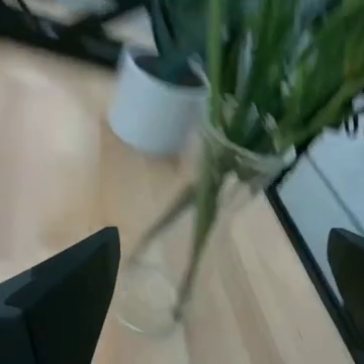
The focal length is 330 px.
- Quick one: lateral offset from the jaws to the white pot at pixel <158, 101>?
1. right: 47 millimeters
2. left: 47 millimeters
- 2
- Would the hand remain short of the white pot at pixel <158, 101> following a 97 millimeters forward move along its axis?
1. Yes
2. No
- 1
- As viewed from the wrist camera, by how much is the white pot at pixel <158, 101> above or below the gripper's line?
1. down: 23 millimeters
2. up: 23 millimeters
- 2
